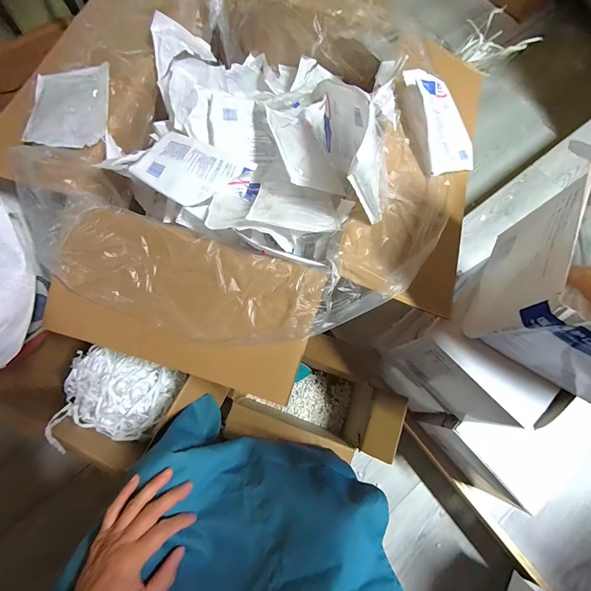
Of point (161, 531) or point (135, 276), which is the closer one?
point (161, 531)

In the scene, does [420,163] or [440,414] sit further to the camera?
[440,414]

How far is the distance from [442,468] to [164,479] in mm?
662

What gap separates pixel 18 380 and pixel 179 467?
1.499 feet

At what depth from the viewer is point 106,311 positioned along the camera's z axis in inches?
17.53

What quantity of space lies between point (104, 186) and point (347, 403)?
29.93 inches

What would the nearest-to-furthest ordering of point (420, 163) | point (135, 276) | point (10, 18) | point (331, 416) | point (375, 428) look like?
point (135, 276)
point (420, 163)
point (375, 428)
point (331, 416)
point (10, 18)

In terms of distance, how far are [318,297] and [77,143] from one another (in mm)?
433

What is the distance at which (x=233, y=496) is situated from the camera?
1.430ft

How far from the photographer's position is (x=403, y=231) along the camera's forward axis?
0.476 m

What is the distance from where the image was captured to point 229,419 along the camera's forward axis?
0.692 meters

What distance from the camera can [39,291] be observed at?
478 mm

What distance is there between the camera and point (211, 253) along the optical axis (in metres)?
0.435

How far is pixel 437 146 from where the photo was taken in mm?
501

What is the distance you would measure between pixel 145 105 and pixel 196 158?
17.8cm

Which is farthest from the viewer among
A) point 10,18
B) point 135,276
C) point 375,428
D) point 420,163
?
point 10,18

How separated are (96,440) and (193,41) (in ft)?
2.611

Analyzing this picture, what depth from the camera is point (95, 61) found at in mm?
514

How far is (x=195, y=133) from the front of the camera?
51.1 cm

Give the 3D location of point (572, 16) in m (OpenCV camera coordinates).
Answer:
(1.209, -1.221, 1.356)

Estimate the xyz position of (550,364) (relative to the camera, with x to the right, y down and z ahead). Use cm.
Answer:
(36.8, 9.9, 45.7)

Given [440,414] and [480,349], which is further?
[440,414]

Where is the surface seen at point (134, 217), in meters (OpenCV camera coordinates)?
(-0.234, -0.114, 0.446)
